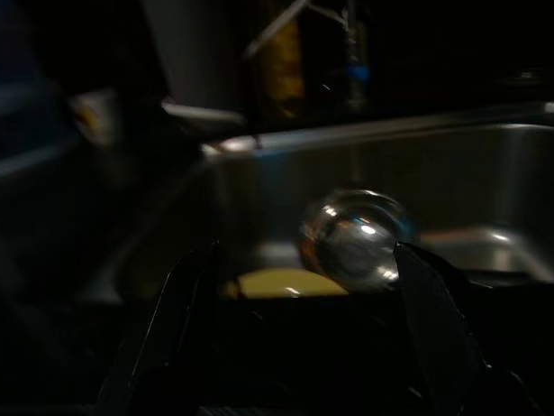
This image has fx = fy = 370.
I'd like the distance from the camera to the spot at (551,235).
about 43.6 centimeters
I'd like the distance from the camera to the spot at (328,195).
about 54.8 centimeters
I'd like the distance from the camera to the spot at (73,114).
about 59.8 centimeters
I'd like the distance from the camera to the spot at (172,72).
about 53.5 centimeters
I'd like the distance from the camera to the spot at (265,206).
about 55.9 centimeters
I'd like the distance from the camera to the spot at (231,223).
about 54.5 centimeters
